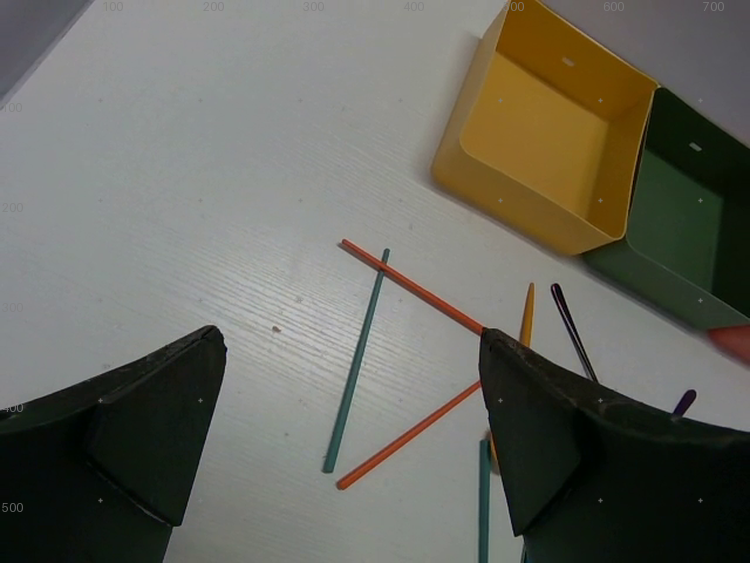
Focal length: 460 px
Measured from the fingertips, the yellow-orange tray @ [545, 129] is 44.1 centimetres away.
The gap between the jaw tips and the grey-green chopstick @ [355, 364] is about 22.5 centimetres.
